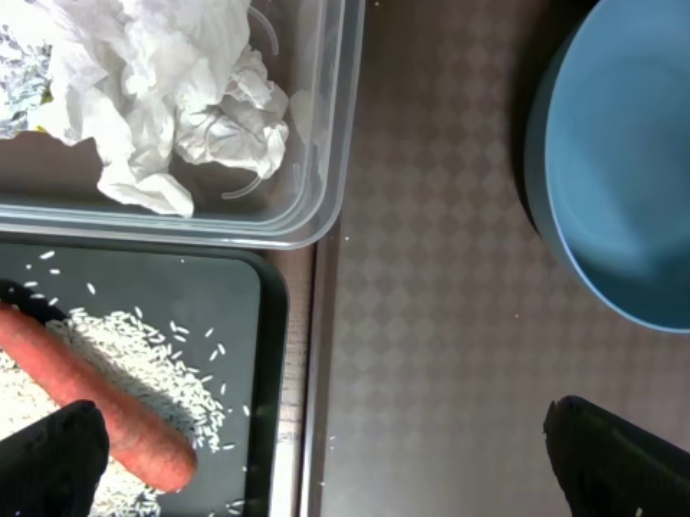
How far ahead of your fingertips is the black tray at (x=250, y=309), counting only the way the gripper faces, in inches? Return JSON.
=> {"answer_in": 5.7}
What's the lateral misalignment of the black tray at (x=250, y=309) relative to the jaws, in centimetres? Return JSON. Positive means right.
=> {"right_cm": -3.8}
